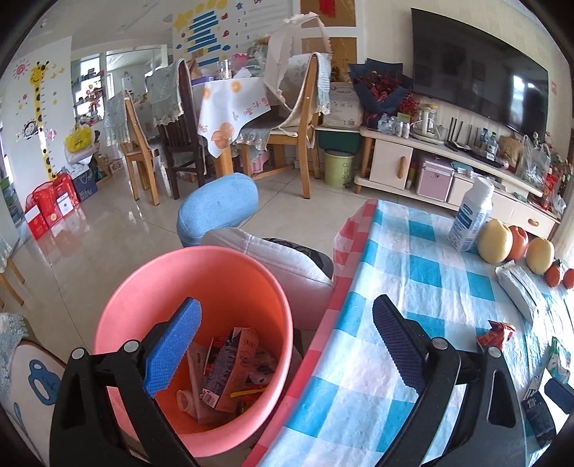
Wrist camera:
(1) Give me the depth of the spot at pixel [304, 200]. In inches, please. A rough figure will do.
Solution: Roughly 55in from the viewpoint.
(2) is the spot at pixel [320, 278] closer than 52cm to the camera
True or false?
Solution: true
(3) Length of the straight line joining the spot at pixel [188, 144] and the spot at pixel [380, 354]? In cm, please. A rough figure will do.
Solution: Best guess: 138cm.
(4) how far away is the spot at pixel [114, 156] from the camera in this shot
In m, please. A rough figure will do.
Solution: Roughly 2.33m from the viewpoint.
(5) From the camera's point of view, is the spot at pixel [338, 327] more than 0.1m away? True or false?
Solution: true
